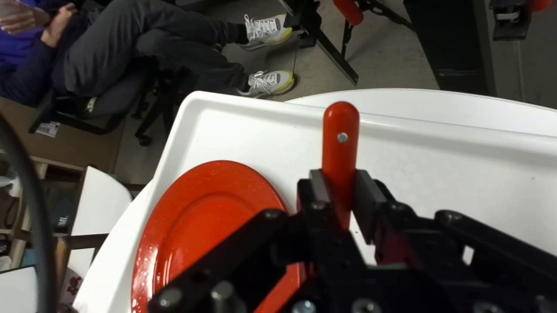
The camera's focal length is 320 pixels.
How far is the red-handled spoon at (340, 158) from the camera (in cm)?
15.5
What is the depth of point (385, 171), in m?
0.29
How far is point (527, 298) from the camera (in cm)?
9.6
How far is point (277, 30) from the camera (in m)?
1.23
